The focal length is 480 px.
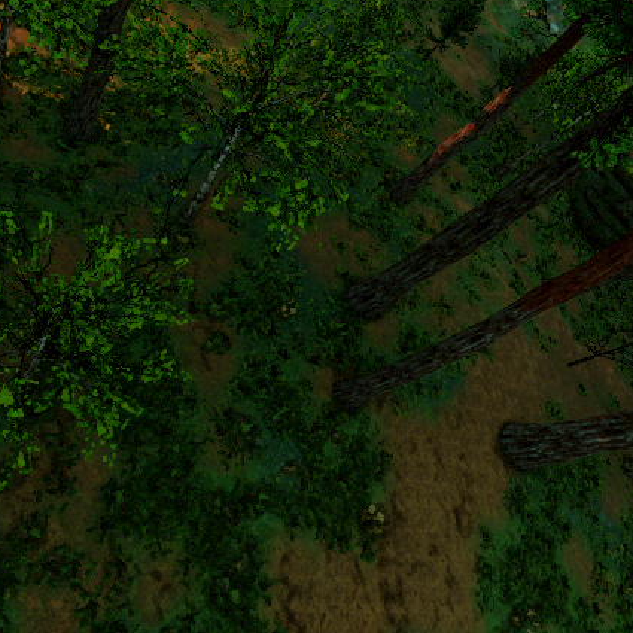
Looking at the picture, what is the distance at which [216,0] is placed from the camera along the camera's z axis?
799 inches

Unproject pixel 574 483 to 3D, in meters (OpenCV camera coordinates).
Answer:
(8.83, 5.73, 18.12)

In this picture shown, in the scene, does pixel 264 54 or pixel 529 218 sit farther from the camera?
pixel 529 218

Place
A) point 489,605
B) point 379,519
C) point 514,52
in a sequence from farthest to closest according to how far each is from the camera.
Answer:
1. point 514,52
2. point 489,605
3. point 379,519

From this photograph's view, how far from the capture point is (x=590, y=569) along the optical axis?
1719 cm

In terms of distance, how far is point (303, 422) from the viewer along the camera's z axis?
13.0 m

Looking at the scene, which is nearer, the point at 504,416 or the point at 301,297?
the point at 301,297

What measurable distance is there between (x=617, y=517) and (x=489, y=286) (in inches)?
361

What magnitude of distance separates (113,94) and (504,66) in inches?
877

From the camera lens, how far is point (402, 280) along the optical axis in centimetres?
1405

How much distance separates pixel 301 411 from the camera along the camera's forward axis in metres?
13.1

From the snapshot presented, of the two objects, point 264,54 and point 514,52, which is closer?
point 264,54

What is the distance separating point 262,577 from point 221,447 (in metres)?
2.92

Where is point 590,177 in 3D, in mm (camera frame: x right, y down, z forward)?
(15505, -8050, 28773)

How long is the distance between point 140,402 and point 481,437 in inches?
434

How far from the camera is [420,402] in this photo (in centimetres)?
1537

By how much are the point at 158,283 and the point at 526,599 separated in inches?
547

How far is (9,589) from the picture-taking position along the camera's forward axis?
8177mm

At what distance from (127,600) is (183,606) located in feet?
3.88

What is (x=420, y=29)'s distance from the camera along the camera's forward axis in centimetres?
2575

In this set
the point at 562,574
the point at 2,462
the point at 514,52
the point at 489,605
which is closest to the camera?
the point at 2,462

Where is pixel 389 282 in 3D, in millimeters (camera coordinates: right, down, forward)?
(2077, -1054, 14346)

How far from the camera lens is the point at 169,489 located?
10496 mm
